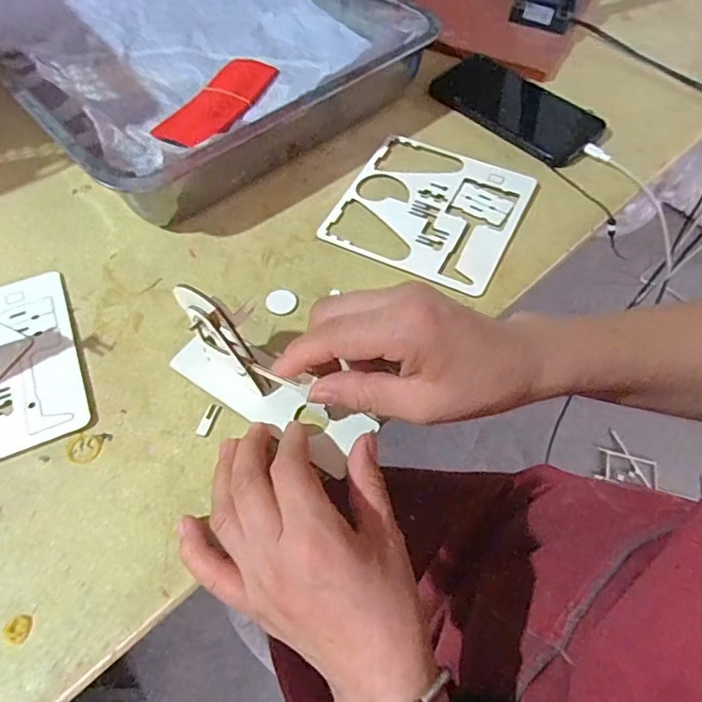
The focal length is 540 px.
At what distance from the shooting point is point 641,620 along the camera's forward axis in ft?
0.781

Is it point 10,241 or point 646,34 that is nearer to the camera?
point 10,241

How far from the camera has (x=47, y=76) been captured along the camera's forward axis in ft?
1.680

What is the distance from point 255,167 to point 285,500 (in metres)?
0.298

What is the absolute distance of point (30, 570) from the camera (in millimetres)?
305

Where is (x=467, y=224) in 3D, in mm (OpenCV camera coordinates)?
(96, -105, 448)

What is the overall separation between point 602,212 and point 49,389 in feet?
1.476

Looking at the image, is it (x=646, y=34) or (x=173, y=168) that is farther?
(x=646, y=34)

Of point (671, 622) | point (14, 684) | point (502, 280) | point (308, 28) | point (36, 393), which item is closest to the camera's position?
point (671, 622)

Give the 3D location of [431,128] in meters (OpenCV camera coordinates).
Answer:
(0.077, -0.214, 0.521)

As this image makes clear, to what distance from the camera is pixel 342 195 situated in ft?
1.526

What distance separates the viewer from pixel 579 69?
572 millimetres

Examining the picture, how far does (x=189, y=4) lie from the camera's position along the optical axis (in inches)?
24.90

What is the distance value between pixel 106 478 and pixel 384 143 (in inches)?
14.46

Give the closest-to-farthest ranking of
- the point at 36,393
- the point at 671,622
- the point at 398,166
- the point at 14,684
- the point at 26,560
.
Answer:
the point at 671,622 < the point at 14,684 < the point at 26,560 < the point at 36,393 < the point at 398,166

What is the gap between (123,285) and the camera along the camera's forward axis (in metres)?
0.416

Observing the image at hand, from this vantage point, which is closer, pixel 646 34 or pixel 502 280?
pixel 502 280

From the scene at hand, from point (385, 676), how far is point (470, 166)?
1.310 ft

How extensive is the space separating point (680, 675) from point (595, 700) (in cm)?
3.8

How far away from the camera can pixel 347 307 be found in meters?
0.293

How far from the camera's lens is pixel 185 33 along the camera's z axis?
594 millimetres

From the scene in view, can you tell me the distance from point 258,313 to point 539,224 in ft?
0.795

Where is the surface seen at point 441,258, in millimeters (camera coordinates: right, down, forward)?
(72, -74, 429)
